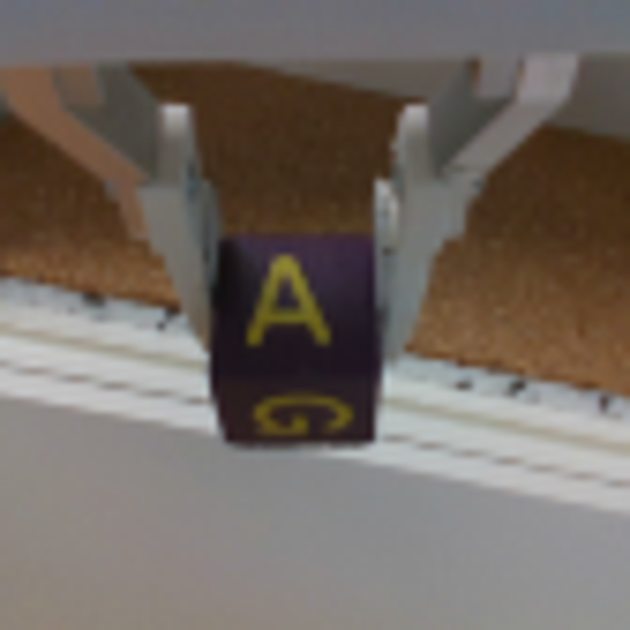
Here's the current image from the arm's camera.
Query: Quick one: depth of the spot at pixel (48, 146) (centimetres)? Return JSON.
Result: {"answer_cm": 34.5}
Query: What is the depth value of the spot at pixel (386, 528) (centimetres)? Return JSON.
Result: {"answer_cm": 24.6}
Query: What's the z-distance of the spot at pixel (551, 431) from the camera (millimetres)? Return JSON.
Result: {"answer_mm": 262}
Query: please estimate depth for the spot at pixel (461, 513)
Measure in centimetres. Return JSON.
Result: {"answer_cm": 24.2}
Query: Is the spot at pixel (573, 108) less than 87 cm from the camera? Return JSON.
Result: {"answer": true}
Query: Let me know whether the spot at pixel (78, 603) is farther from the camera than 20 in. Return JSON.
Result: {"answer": false}
